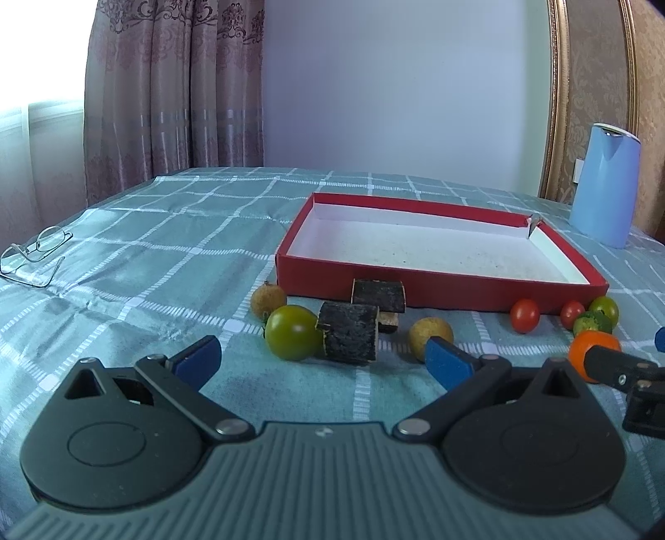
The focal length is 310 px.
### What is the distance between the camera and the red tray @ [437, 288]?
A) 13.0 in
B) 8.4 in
B) 8.4 in

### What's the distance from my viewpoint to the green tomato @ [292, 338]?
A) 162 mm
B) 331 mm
A) 162 mm

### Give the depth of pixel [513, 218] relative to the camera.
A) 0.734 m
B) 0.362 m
B) 0.362 m

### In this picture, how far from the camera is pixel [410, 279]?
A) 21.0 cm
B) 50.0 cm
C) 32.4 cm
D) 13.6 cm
A) 21.0 cm

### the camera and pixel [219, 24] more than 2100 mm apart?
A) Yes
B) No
B) No

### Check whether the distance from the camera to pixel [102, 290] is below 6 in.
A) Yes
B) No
B) No

